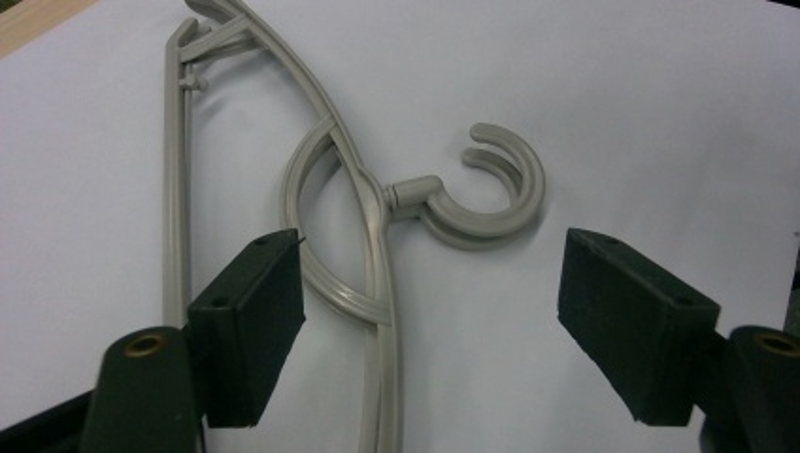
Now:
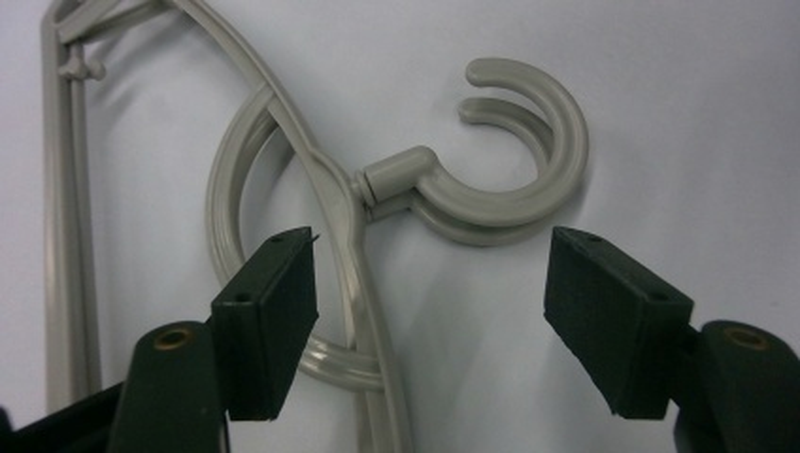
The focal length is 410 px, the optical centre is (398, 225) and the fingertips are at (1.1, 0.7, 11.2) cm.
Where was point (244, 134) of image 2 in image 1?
[311, 149]
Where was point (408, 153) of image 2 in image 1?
[423, 178]
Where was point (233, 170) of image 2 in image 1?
[300, 174]
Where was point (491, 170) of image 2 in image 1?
[479, 199]
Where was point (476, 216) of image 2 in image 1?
[465, 227]
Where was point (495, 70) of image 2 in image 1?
[490, 133]
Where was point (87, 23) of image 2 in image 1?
[204, 50]
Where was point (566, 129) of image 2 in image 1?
[531, 176]
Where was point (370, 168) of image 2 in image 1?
[397, 184]
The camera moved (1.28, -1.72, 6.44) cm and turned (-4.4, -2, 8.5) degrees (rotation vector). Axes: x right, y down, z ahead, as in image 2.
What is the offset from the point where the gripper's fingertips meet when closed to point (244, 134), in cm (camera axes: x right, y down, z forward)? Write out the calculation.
Same point in image 1: (311, 149)
Lens distortion: small
Corrected for the turn = (311, 149) rotated by (4.4, 2, -8.5) degrees = (312, 130)
Disparity in x = 312 - 244 = 68 px
Pixels from centre = 312 - 398 = -86 px
Depth = (focal length · move right - pixels from centre · move ahead) / disparity = (410 · 1.28 - (-86) · 6.44) / 68 = (524.8 - (-553.84)) / 68 = 1078.64 / 68 = 15.9 cm
Right of the camera = (x - centre x) · depth / focal length = (244 - 398) · 15.9 / 410 = -6.0 cm
Down from the camera = (y - centre y) · depth / focal length = (134 - 225) · 15.9 / 410 = -3.5 cm
Offset = (right, down, depth) - fingertips = (-6.0, -3.5, 15.9) - (1.1, 0.7, 11.2) = (-7.1, -4.2, 4.7) cm
Between the fingers? no
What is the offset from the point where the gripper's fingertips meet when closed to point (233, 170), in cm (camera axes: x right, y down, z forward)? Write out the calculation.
Same point in image 1: (300, 174)
Lens distortion: small
Corrected for the turn = (300, 174) rotated by (4.4, 2, -8.5) degrees = (305, 156)
Disparity in x = 305 - 233 = 72 px
Pixels from centre = 305 - 398 = -93 px
Depth = (focal length · move right - pixels from centre · move ahead) / disparity = (410 · 1.28 - (-93) · 6.44) / 72 = (524.8 - (-598.92)) / 72 = 1123.72 / 72 = 15.6 cm
Right of the camera = (x - centre x) · depth / focal length = (233 - 398) · 15.6 / 410 = -6.3 cm
Down from the camera = (y - centre y) · depth / focal length = (170 - 225) · 15.6 / 410 = -2.1 cm
Offset = (right, down, depth) - fingertips = (-6.3, -2.1, 15.6) - (1.1, 0.7, 11.2) = (-7.4, -2.8, 4.4) cm
Between the fingers? no
